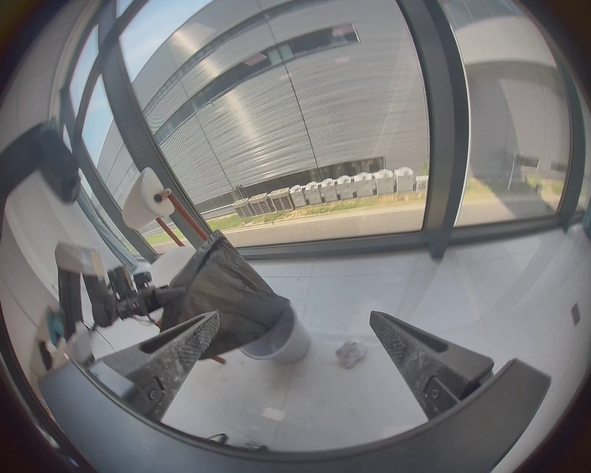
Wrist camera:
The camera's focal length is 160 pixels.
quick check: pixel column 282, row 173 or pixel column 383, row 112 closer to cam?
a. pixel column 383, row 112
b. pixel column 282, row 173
a

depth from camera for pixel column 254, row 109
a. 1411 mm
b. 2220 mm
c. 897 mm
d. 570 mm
d

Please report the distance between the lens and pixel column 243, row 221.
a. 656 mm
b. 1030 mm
b

